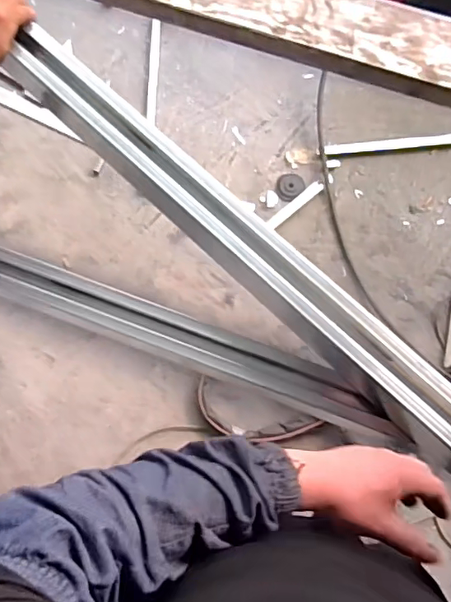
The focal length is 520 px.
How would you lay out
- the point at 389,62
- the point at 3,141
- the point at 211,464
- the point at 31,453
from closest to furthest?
the point at 211,464, the point at 389,62, the point at 31,453, the point at 3,141

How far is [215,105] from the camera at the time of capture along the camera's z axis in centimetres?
172.2

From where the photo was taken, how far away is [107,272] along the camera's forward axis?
1532 mm

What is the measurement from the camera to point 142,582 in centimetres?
36.7

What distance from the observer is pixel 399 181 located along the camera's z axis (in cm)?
165.0

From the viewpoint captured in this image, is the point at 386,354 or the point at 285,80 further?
the point at 285,80

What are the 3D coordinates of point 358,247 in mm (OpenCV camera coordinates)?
(399, -157, 1600)

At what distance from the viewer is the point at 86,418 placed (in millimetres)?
1462

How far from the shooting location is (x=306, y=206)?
1637 mm

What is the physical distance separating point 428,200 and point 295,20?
820mm

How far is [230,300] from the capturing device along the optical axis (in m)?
1.565

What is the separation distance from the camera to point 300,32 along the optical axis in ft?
3.257

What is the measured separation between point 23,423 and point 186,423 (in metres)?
0.462

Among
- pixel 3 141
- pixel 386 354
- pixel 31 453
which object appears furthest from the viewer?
pixel 3 141

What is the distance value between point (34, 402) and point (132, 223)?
0.603 m

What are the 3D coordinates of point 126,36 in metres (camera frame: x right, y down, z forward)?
(-0.334, -0.876, 1.767)

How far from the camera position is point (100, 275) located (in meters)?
1.531

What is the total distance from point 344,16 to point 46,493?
0.995m

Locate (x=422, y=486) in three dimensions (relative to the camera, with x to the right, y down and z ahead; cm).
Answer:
(18.2, 17.3, 48.2)

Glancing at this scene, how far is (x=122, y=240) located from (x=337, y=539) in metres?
1.240

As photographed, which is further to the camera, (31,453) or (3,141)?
(3,141)

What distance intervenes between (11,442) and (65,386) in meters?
0.211

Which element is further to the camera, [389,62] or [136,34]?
[136,34]
